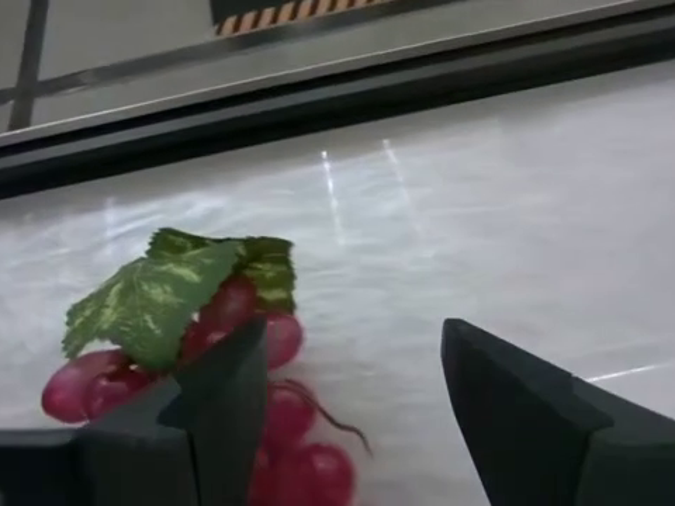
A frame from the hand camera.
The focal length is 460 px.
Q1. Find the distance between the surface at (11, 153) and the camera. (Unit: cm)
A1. 18.6 cm

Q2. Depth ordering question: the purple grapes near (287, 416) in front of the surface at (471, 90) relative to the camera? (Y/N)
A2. Y

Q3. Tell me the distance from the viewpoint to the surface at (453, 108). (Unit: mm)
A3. 207 mm

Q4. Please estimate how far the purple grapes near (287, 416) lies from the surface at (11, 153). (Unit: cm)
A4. 16.7 cm

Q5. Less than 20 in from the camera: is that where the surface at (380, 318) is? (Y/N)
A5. Y

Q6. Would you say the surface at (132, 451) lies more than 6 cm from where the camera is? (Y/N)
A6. N

